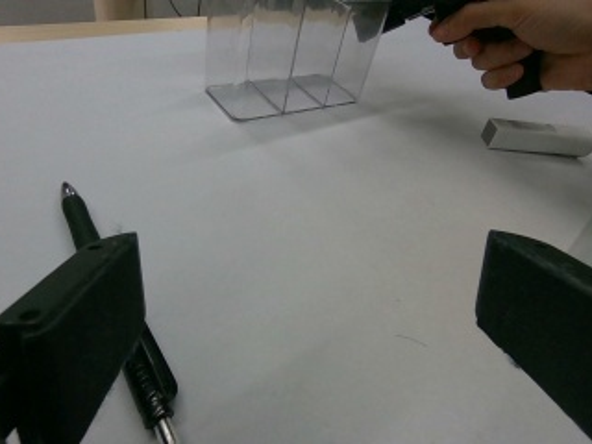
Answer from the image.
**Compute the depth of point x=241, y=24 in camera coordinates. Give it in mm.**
248 mm, roughly.

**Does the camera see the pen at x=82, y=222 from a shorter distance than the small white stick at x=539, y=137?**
yes

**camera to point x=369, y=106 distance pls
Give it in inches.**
Approximately 14.3 in.

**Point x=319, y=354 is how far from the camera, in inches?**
The camera is 6.8 in from point x=319, y=354.

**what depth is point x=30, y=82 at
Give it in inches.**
11.4 in, roughly.

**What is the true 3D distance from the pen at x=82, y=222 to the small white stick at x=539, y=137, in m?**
The distance is about 0.344 m.

